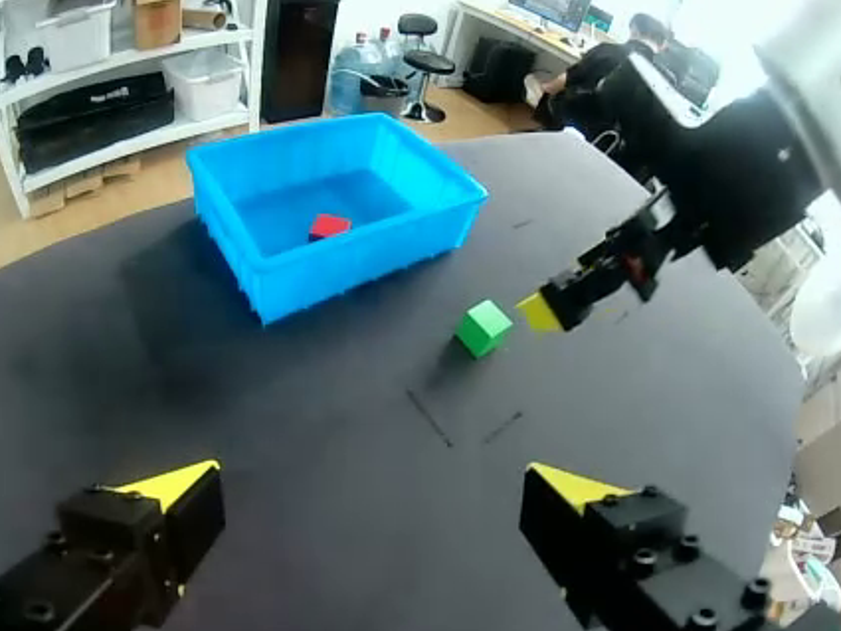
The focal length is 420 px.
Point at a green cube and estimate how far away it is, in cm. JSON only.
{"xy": [481, 329], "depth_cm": 31.5}
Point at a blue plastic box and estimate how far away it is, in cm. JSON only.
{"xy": [363, 169], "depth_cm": 46.2}
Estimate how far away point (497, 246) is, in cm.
42.8
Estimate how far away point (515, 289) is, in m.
0.390
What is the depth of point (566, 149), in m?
0.662
